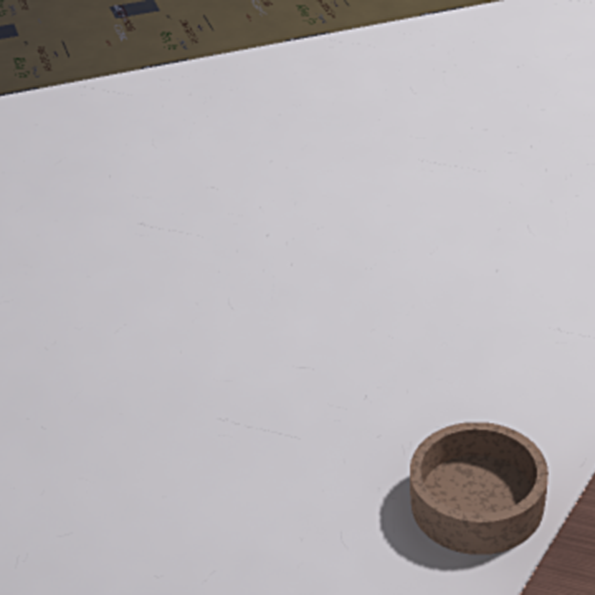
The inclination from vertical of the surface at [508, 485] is 90 degrees.
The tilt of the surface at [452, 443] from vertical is 2 degrees.
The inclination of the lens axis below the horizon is 38 degrees.
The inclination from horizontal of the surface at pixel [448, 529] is 89 degrees.
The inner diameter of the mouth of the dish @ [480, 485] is 43 millimeters.
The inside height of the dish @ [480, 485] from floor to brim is 14 millimeters.
